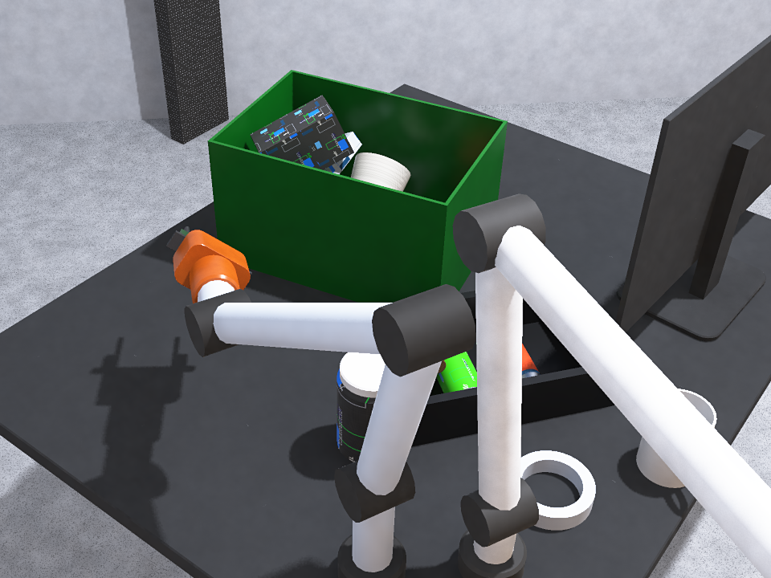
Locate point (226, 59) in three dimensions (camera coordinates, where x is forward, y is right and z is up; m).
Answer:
(3.330, -0.543, 0.788)

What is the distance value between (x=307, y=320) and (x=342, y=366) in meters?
0.29

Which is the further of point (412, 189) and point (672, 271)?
point (412, 189)

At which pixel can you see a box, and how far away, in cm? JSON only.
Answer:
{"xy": [305, 136], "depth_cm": 148.1}

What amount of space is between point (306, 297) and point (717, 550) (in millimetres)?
1148

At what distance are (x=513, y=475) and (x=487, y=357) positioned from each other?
0.15 m

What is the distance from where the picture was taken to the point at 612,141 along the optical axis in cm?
340.3

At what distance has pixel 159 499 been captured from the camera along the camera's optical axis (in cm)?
119.8

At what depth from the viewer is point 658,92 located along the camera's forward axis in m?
3.65

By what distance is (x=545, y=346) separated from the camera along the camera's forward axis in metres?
1.43

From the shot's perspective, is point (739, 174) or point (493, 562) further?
point (739, 174)

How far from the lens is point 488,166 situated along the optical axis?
148.0 cm

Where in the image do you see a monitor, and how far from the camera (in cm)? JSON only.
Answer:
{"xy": [703, 205], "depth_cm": 138.2}

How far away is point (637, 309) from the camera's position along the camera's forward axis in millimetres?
1347

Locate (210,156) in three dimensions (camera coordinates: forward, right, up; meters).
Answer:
(1.453, -0.261, 0.199)

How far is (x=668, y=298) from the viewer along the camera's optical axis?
1517mm

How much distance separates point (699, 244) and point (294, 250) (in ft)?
2.01

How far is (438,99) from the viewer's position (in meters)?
2.02

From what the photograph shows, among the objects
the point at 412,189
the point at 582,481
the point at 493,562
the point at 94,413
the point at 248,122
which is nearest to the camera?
the point at 493,562
